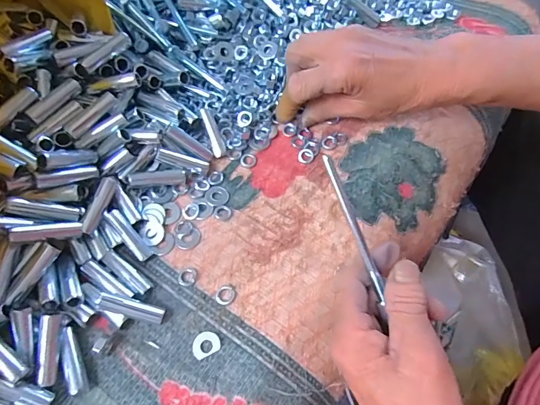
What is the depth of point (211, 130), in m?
0.32
